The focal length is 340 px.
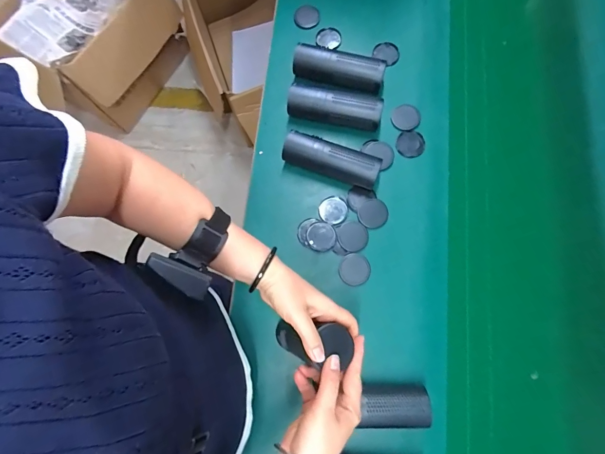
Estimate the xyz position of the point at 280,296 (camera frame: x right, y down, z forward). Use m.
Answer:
(-0.025, 0.077, 0.376)

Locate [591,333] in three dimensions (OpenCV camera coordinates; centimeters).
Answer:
(46.3, 17.1, 54.8)

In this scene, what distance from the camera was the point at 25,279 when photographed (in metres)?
0.154

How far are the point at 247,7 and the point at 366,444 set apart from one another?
5.390 feet

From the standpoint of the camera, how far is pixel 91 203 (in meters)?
0.316

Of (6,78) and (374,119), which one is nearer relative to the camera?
(6,78)

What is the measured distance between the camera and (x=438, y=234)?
56.7cm

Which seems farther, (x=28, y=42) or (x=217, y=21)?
(x=217, y=21)

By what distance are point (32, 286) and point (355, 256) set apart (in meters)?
0.457

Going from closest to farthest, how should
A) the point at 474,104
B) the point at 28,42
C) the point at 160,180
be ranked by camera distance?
the point at 160,180, the point at 474,104, the point at 28,42

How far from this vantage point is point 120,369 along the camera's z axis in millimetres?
181

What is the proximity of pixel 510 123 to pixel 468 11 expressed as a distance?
0.248m

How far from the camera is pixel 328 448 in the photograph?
33.9cm

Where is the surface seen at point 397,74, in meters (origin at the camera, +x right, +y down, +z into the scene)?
(0.180, -0.288, 0.637)

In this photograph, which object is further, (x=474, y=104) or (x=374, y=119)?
(x=474, y=104)

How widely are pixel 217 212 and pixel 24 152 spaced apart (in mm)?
197

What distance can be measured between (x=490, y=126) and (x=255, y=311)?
54.5 cm

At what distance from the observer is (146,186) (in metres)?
0.333

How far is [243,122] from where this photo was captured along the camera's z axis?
1.106 metres

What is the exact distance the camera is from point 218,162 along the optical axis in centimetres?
142.5

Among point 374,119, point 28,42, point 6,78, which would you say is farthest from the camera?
point 28,42

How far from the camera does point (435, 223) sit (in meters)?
0.572

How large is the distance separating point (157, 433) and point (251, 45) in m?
1.585
